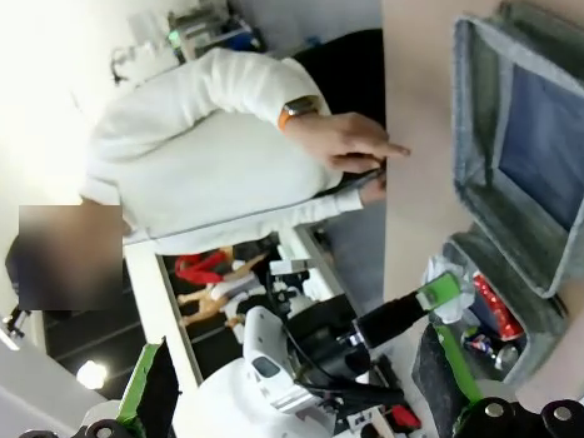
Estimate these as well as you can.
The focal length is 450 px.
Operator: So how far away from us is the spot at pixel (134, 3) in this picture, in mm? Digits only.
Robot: 3836
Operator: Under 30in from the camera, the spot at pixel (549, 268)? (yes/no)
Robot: Yes
